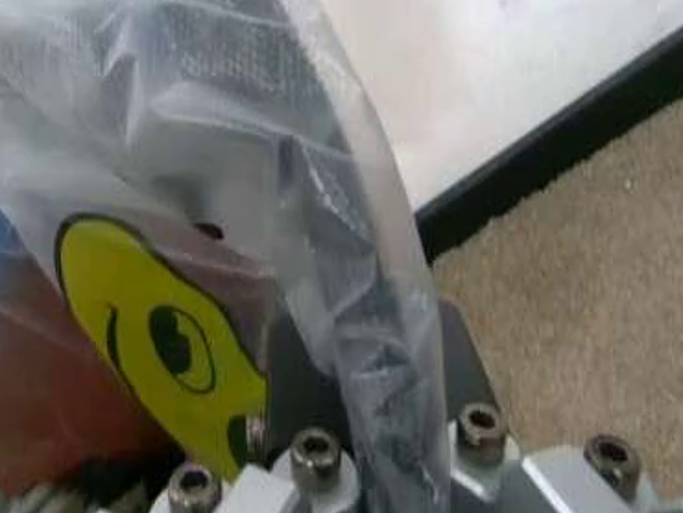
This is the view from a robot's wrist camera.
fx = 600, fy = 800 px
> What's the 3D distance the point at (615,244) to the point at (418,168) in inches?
6.7 in.
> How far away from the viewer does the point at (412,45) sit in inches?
18.9 in.
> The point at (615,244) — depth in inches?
20.7 in.
